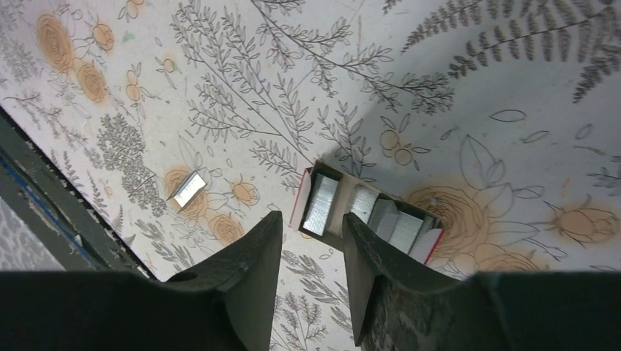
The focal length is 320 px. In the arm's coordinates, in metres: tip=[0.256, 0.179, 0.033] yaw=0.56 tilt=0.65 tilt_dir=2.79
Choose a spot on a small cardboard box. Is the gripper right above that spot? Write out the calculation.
Small cardboard box: at (320, 172)
Going straight down, the gripper lands at: (331, 198)
Gap right in the picture ≈ -0.008 m
Gap up in the picture ≈ 0.013 m
Picture right, in the arm's axes = (cos(yaw), sin(yaw)) = (cos(0.56), sin(0.56)) = (0.847, 0.531)
Picture up, in the arm's axes = (-sin(yaw), cos(yaw)) = (-0.531, 0.847)
Move = gap right × picture right + gap up × picture up = -0.008 × (0.847, 0.531) + 0.013 × (-0.531, 0.847) = (-0.014, 0.007) m
New position = tip + move = (0.256, 0.179) + (-0.014, 0.007) = (0.242, 0.186) m
Length of the move = √((-0.014)² + 0.007²) = 0.016 m
Lined up (within 0.02 m)? 0.016 < 0.02, so yes
